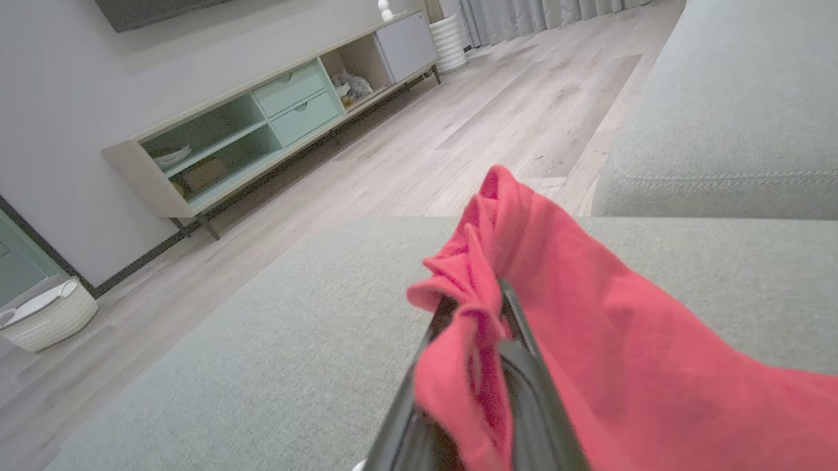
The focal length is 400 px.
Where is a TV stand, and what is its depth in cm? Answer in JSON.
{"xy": [250, 127], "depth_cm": 185.8}
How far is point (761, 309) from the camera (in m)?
0.209
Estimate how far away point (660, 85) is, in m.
0.591
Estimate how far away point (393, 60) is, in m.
2.434
